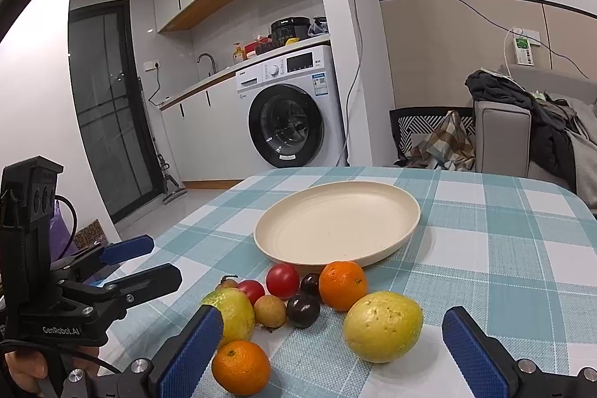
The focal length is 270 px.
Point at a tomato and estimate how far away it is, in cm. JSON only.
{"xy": [282, 281], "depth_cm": 22.6}
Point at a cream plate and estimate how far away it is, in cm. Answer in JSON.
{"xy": [362, 222], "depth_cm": 32.8}
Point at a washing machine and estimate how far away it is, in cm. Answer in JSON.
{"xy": [287, 95], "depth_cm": 119.0}
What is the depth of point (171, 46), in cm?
168.0
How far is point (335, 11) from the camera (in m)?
0.898
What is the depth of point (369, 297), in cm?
16.4
